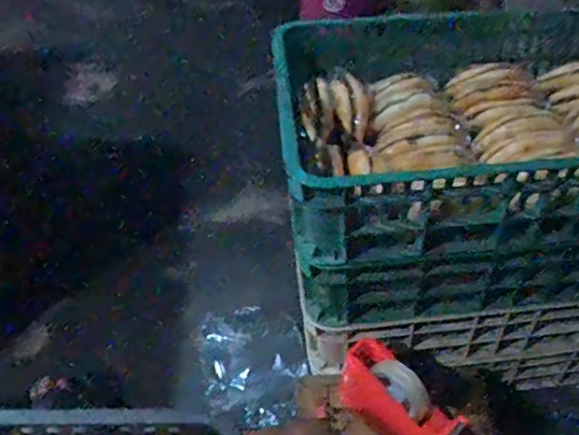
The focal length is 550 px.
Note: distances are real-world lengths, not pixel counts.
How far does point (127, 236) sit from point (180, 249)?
0.339 feet

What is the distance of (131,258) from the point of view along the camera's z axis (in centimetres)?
113.4

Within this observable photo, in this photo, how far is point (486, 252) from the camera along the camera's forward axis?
28.64 inches

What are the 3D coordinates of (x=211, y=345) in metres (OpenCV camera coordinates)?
(-0.154, 0.254, 1.097)

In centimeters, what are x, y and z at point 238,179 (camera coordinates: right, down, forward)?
(-9.2, -6.7, 104.2)

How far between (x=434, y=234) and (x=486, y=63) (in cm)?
41.1

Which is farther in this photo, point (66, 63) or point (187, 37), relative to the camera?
point (66, 63)

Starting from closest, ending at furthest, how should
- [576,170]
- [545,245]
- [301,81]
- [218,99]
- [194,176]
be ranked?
[576,170] → [545,245] → [301,81] → [218,99] → [194,176]

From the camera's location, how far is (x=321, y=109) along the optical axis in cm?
86.3

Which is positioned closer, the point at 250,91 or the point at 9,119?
the point at 250,91

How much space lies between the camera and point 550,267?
0.749 metres

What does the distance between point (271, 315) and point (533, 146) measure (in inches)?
23.46

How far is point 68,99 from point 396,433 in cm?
78.2

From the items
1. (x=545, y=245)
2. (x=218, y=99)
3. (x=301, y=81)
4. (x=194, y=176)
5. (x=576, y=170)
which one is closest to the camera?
(x=576, y=170)

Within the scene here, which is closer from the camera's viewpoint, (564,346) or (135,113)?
(564,346)

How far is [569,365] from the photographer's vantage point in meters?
0.898

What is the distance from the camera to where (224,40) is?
0.891 meters

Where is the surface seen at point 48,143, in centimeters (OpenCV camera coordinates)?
(-42.6, -12.8, 105.8)

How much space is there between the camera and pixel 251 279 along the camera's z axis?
3.632 feet

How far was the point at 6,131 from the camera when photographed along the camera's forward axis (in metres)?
1.043

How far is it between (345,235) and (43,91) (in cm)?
64.8

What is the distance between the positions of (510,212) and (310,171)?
26.1cm

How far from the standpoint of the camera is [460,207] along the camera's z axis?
665 mm
